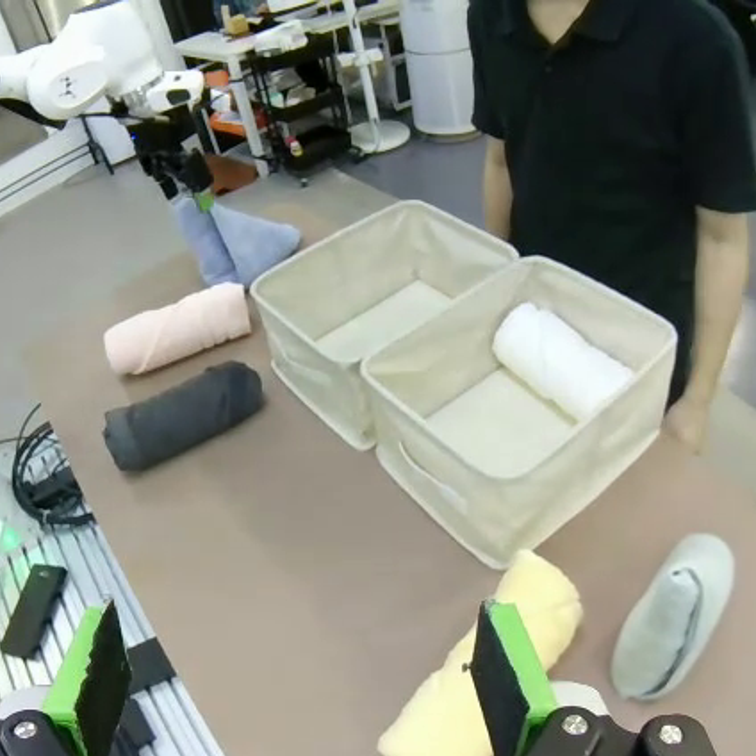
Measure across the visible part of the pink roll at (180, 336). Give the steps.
Actual size ≈ 7.8 cm
Opposite edges: (169, 306), (188, 356)
Apparent size = √((188 - 169)² + (356 - 306)²) = 53 px
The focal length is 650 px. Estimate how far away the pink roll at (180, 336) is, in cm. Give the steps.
Depth = focal length × actual size / apparent size = 650 × 7.8 / 53 = 95.7 cm
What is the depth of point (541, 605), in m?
0.51
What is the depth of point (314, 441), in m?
0.79
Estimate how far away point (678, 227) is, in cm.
66.1
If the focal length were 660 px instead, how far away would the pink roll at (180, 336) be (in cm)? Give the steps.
Depth = focal length × actual size / apparent size = 660 × 7.8 / 53 = 97.1 cm
